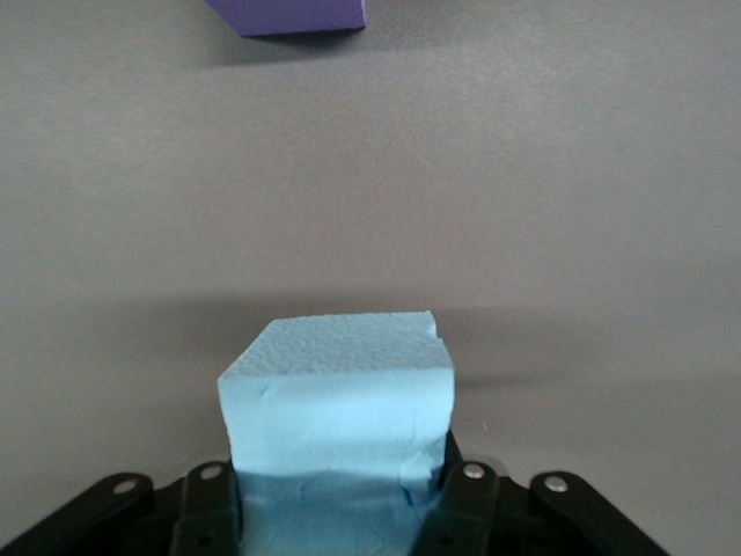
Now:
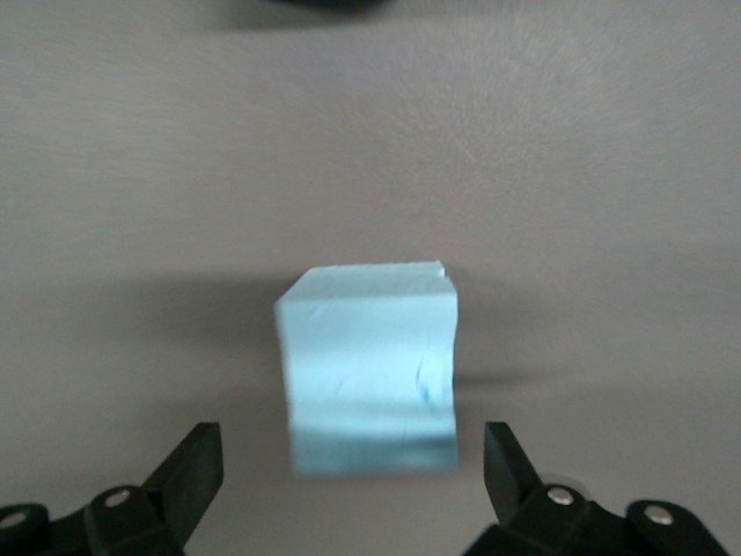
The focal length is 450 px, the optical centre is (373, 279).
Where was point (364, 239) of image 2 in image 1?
[340, 240]
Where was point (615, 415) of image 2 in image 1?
[569, 392]
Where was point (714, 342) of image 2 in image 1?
[653, 324]
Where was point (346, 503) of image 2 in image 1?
hidden
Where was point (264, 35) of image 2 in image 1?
[249, 68]
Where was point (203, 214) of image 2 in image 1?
[200, 223]
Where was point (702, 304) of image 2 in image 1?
[640, 290]
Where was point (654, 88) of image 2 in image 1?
[585, 104]
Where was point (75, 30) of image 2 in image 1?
[89, 69]
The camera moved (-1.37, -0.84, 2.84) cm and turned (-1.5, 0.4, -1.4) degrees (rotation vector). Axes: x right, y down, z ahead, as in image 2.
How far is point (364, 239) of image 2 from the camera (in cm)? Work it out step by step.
Match in image 1: (340, 240)
Lens distortion: small
With the camera's turn undone = (340, 240) rotated by (1.5, -0.4, 1.4) degrees = (338, 227)
Parallax in x = 338 - 364 = -26 px
Pixels from centre = 338 - 373 = -35 px
Depth = (focal length * move right - pixels from centre * move ahead) / parallax = (450 * (-1.37) - (-35) * 2.84) / (-26) = (-616.5 - (-99.4)) / (-26) = -517.1 / (-26) = 19.9 cm
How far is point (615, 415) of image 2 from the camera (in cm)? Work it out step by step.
Match in image 1: (569, 392)
Lens distortion: small
With the camera's turn undone = (569, 392) rotated by (1.5, -0.4, 1.4) degrees = (561, 384)
Parallax in x = 561 - 615 = -54 px
Pixels from centre = 561 - 373 = 188 px
Depth = (focal length * move right - pixels from centre * move ahead) / parallax = (450 * (-1.37) - 188 * 2.84) / (-54) = (-616.5 - 533.92) / (-54) = -1150.42 / (-54) = 21.3 cm
